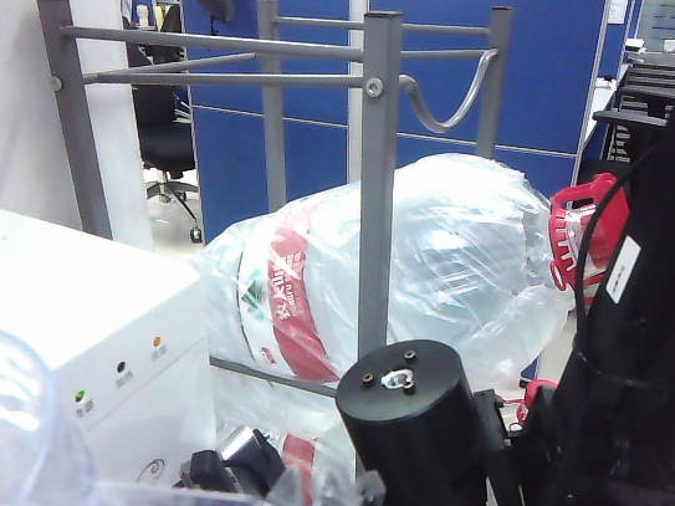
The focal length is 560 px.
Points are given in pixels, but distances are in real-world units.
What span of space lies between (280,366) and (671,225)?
0.458m

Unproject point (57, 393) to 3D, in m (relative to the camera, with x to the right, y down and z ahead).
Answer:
(-0.118, 0.059, 0.243)

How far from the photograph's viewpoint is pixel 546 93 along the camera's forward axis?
1.409m

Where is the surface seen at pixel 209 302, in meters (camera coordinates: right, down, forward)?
(-0.144, 0.056, 0.642)

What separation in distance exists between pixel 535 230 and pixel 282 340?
0.885ft

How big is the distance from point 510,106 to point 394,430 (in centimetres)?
138.1

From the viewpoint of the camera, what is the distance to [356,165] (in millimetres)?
1702

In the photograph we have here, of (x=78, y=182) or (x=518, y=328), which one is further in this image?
(x=78, y=182)

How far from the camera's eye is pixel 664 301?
0.196 meters

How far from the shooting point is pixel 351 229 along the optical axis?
54.3 cm

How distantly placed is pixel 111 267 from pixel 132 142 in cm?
36.4

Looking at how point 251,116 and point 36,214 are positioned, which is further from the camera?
point 251,116

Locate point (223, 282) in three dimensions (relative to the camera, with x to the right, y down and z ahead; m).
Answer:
(-0.127, 0.033, 0.633)

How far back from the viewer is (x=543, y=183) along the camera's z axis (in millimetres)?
1487

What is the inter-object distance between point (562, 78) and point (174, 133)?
5.867ft

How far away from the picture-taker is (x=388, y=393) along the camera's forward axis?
243 millimetres

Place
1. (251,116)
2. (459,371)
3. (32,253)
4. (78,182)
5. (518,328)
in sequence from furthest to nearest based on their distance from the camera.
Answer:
1. (251,116)
2. (78,182)
3. (518,328)
4. (32,253)
5. (459,371)

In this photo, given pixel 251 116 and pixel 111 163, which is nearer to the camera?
pixel 111 163

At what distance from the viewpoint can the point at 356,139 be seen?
1.673 metres

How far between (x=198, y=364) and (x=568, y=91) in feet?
4.336

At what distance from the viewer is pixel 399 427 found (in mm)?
227

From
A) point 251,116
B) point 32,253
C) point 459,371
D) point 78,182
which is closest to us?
point 459,371

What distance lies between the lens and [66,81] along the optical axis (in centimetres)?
52.8
